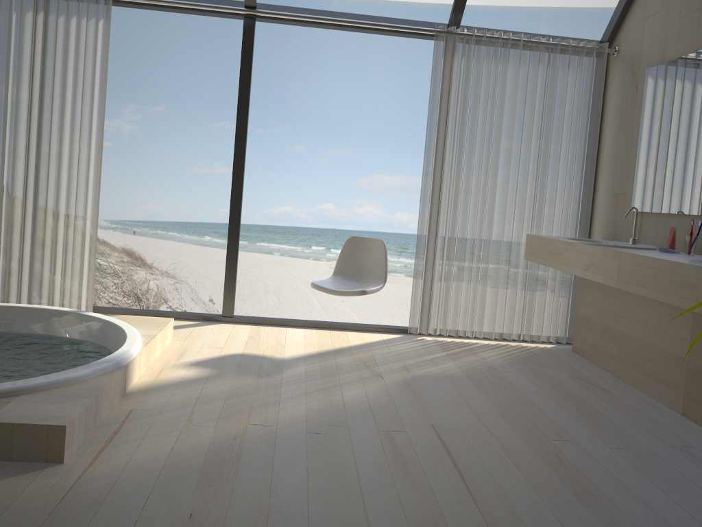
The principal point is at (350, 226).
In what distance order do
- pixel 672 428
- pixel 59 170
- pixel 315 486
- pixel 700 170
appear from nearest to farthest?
1. pixel 315 486
2. pixel 672 428
3. pixel 700 170
4. pixel 59 170

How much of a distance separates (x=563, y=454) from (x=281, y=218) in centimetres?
1230

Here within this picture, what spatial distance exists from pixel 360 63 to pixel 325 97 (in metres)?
1.15

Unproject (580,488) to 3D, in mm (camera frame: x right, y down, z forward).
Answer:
(784, 892, 2075)

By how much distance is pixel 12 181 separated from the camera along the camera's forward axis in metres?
3.86

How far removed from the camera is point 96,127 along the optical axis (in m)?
3.91

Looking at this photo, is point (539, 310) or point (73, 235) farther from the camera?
point (539, 310)

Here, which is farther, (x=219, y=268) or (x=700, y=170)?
(x=219, y=268)

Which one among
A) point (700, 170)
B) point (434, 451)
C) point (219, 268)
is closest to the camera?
point (434, 451)

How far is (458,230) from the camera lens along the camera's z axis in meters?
4.15

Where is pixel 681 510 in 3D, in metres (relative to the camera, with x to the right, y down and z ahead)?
(1.07, 0.92, 1.97)

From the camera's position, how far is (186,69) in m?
13.6

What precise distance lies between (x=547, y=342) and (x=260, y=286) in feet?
35.4

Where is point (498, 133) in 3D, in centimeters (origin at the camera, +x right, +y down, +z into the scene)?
(100, -63, 410)

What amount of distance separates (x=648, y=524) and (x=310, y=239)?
12731 mm

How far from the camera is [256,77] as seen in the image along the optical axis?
14056mm

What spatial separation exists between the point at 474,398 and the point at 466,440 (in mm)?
551

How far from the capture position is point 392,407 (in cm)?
272

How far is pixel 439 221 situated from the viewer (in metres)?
4.15

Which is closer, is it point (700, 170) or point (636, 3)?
point (700, 170)

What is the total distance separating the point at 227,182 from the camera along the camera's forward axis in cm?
1408

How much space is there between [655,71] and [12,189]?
402cm

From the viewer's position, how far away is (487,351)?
12.9ft
